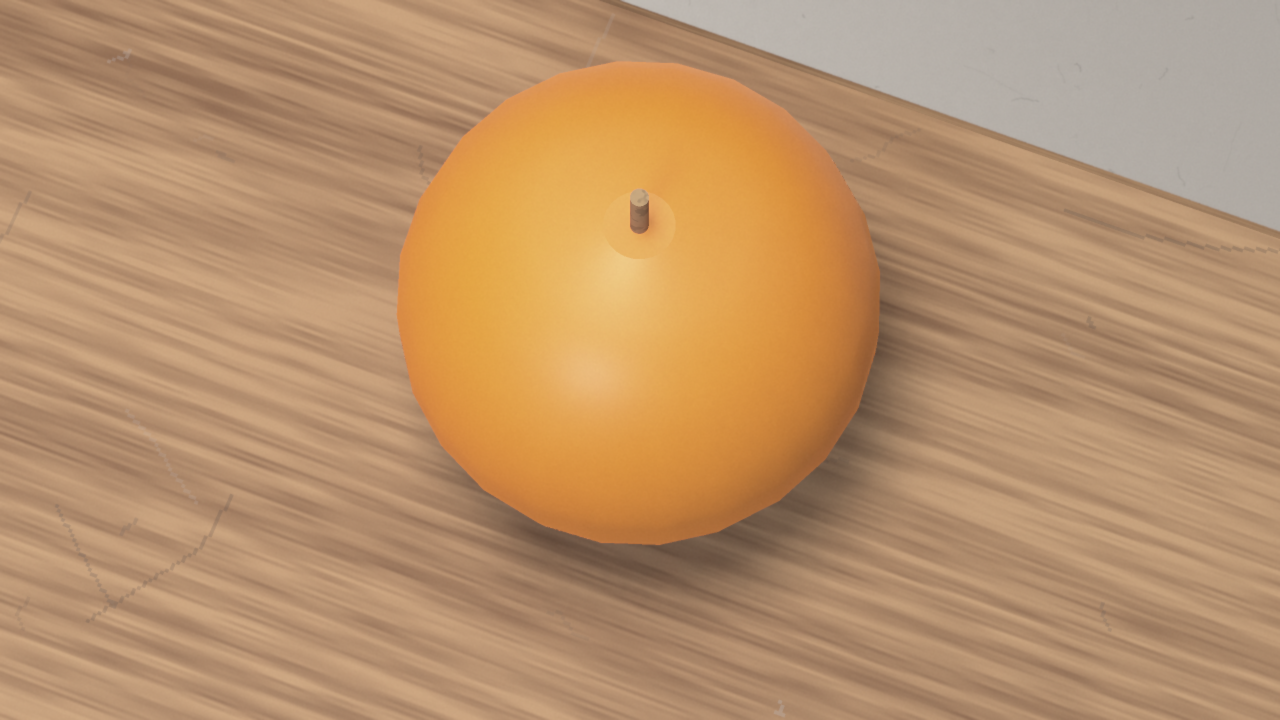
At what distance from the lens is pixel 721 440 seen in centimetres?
57.6

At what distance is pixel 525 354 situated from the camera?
22.55 inches

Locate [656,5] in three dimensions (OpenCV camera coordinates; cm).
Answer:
(0.5, -10.7, 131.2)

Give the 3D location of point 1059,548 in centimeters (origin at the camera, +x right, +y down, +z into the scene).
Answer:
(6.0, 2.7, 62.2)

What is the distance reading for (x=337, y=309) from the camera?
63.3 centimetres

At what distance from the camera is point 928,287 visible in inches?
24.99

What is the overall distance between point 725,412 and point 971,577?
6.4cm

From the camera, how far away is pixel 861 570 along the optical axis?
2.037ft

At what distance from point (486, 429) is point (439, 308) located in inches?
0.68

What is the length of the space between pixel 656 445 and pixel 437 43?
0.10 metres

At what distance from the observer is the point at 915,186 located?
2.099ft

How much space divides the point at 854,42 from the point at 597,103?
73.1cm

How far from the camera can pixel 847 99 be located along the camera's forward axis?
644mm

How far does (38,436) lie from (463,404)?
0.255ft

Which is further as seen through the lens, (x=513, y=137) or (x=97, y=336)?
(x=97, y=336)

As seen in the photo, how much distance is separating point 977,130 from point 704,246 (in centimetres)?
8.5

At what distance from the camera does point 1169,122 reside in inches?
51.19

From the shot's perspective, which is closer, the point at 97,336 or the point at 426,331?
the point at 426,331

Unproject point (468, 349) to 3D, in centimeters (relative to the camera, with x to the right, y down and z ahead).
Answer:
(-2.3, -0.1, 57.8)

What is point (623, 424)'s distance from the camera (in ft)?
1.88
